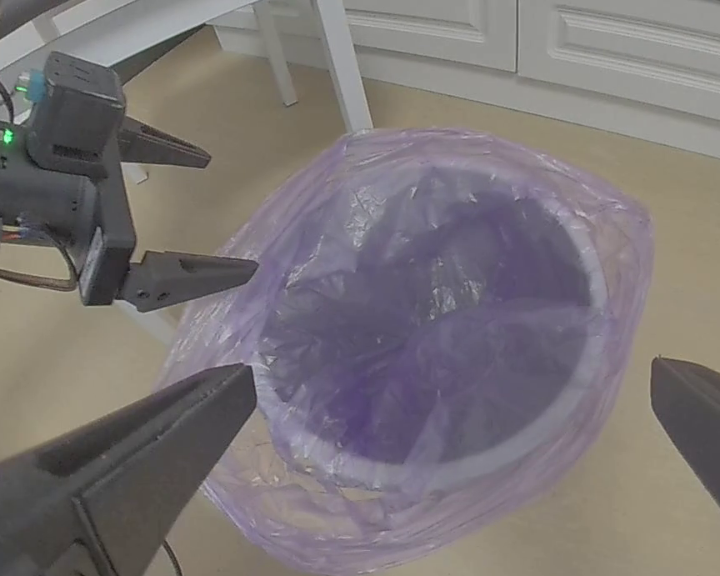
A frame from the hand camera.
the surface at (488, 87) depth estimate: 652mm
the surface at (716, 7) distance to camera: 326mm
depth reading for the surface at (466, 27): 568mm
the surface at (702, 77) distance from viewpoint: 414mm
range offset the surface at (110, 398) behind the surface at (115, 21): 300mm
